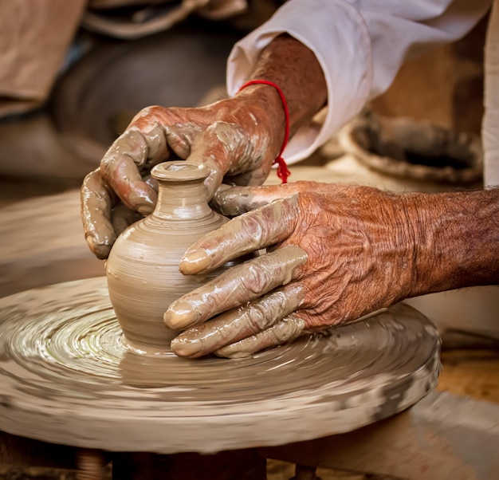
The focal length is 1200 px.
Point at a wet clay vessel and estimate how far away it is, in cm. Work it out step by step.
Location: (160, 256)
Endpoints: (130, 345), (190, 163)
Size in the image = sqrt((190 - 130)^2 + (345 - 163)^2) = 192 px
True size: about 12.1 cm
Depth = focal length * true size / size in the image = 1200 * 12.1 / 192 = 75.6 cm
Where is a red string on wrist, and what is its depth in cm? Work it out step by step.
Location: (279, 158)
Endpoints: (266, 80), (287, 182)
Size in the image = sqrt((287 - 266)^2 + (182 - 80)^2) = 104 px
True size: about 8.0 cm
Depth = focal length * true size / size in the image = 1200 * 8.0 / 104 = 92.3 cm
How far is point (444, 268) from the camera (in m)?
0.806
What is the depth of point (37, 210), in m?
1.247
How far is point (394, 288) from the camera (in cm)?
78.9
